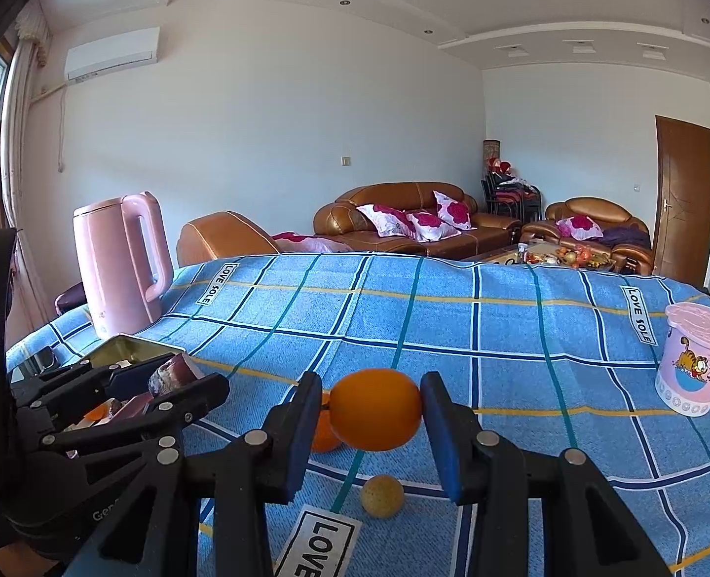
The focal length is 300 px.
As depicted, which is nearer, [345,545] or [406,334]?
[345,545]

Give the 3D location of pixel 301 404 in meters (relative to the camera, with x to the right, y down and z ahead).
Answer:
(-0.017, 0.037, 0.091)

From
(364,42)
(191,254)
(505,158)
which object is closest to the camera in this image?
(191,254)

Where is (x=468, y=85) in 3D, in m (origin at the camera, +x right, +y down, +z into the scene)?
(1.574, -2.928, 3.402)

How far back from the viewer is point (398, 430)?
10.3 cm

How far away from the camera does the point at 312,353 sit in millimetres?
311

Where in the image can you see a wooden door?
(684,198)

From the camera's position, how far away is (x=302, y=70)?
7.223 feet

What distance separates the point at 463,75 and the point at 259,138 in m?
3.107

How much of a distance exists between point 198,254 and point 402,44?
3302 mm

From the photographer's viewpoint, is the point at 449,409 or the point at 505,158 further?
the point at 505,158

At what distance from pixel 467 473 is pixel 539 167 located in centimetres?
442.0

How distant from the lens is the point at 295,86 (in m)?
2.217

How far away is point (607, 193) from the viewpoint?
8.675 ft

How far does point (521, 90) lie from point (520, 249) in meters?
3.331

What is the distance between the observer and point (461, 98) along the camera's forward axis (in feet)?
11.118

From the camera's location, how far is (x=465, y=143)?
3.599m

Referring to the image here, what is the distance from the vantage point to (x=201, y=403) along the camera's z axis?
0.128m

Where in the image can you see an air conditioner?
(114, 53)
